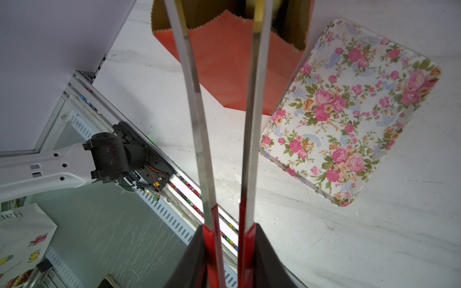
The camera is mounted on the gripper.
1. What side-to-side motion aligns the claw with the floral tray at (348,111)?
9.6 inches to the right
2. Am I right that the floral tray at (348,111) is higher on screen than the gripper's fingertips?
yes
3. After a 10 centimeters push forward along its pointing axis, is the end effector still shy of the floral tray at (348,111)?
yes
